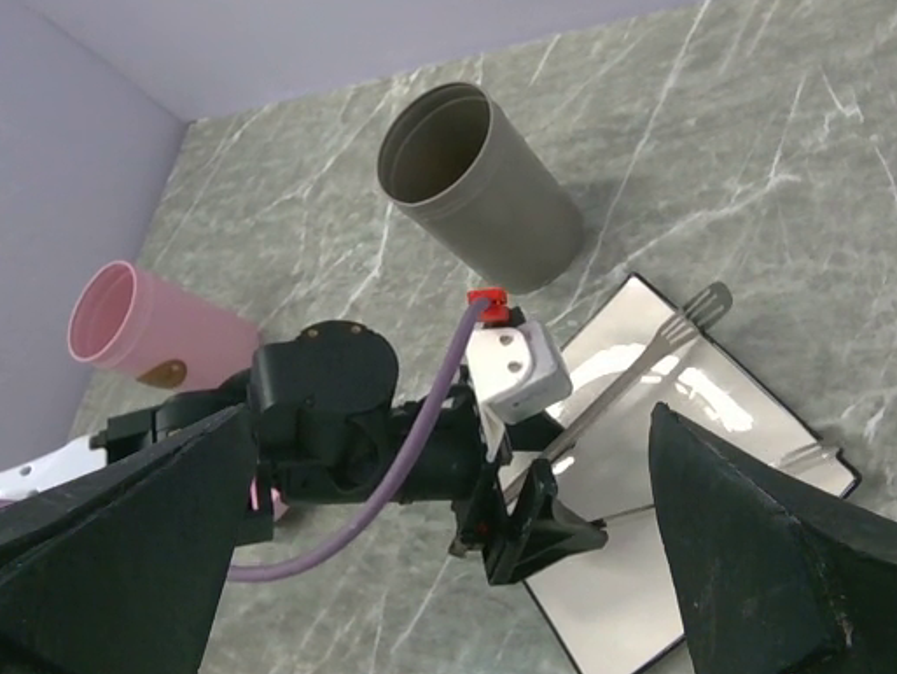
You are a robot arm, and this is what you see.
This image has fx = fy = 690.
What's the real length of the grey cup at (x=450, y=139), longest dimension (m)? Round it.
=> 0.18m
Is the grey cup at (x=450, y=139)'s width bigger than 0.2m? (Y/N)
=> N
